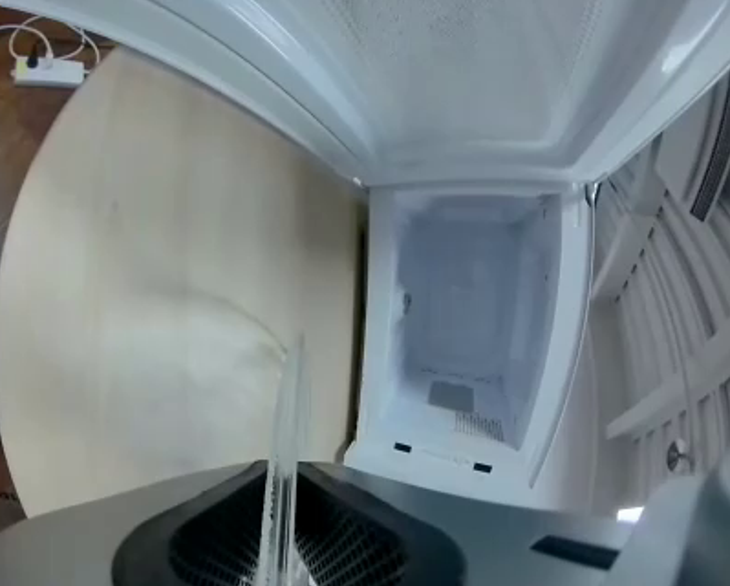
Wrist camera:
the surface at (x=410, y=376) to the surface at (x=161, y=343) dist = 45.8 centimeters
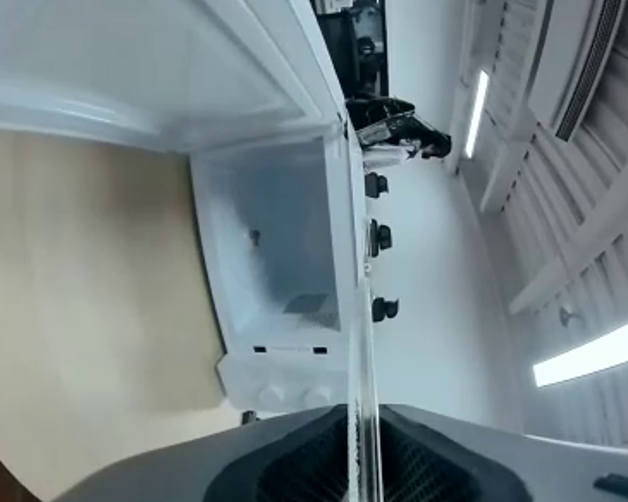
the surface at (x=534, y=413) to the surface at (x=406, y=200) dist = 354.0 centimeters
